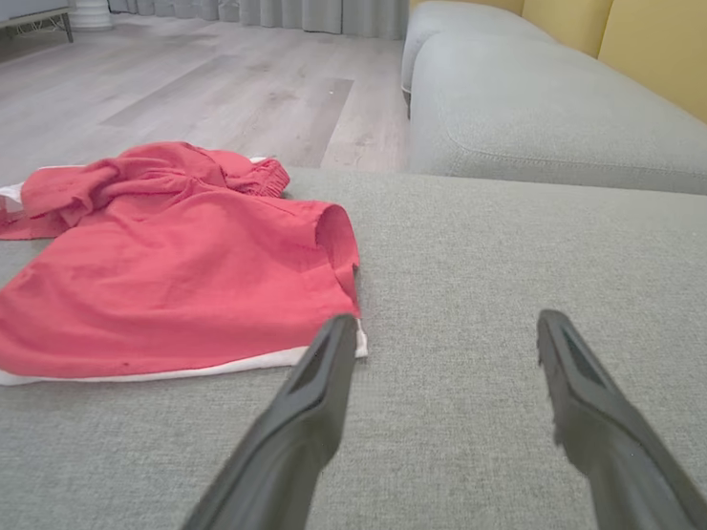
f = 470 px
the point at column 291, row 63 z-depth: 104 in
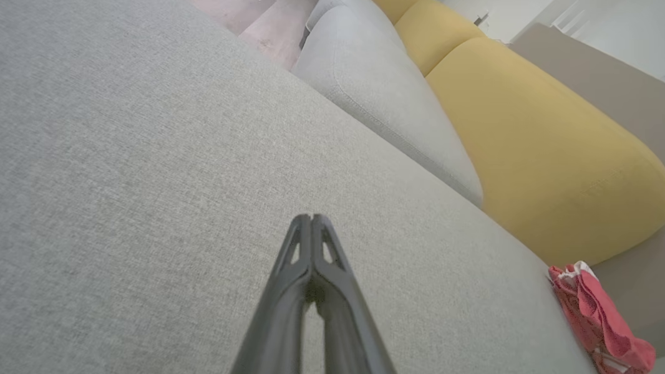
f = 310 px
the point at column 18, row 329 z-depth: 4 in
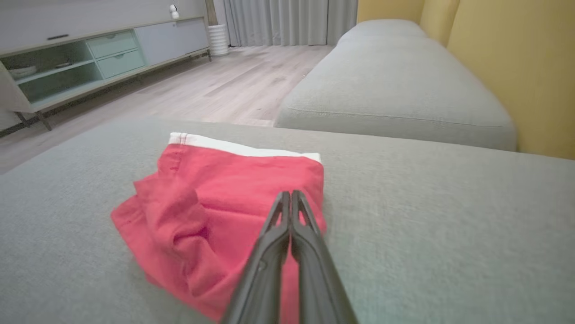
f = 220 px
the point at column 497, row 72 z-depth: 23 in
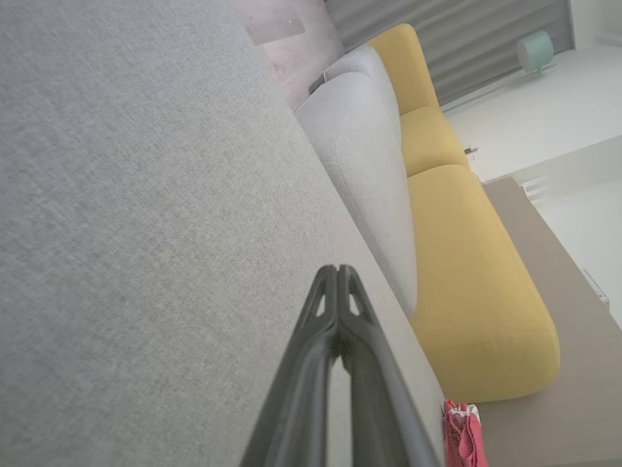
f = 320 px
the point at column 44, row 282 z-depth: 5 in
